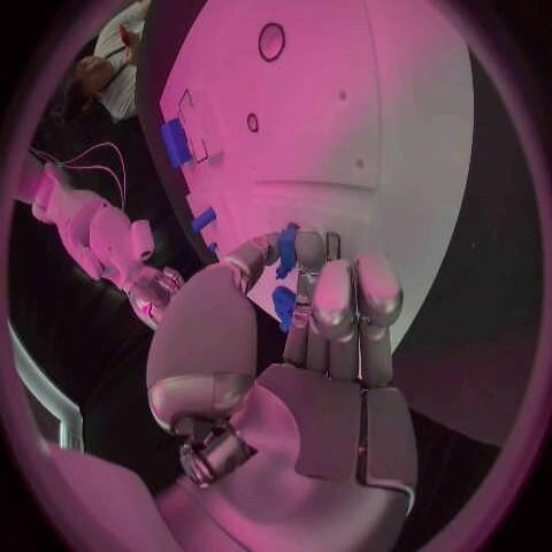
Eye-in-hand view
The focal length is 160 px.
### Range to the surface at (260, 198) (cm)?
14.8 centimeters

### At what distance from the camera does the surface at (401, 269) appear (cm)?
8.9 centimeters

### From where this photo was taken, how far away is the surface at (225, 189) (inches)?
7.0 inches

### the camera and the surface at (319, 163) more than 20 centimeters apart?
Nope

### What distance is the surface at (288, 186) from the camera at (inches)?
4.7 inches

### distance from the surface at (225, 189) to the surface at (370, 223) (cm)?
16.6 centimeters

